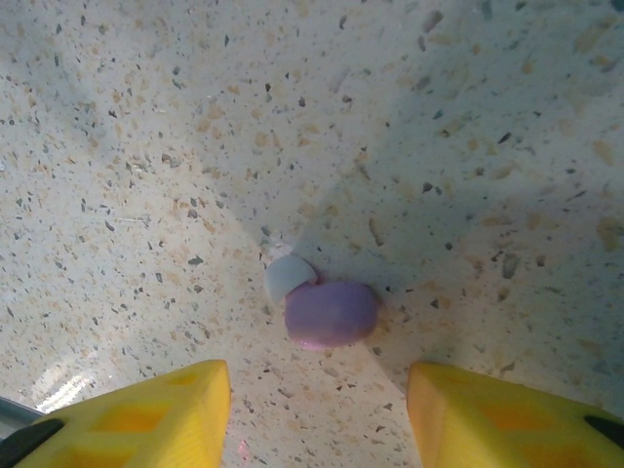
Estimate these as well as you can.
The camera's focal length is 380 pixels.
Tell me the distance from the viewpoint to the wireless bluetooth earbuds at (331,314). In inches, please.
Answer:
I'd say 3.1 in.
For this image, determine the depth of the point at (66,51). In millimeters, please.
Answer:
It's 101 mm away.
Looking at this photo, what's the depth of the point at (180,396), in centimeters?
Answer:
It's 7.2 cm away.
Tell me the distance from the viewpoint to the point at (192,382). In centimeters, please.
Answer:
7.8 cm, roughly.
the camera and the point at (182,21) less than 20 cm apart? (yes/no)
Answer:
Yes.
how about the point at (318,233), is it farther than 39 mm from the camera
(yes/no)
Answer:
Yes.
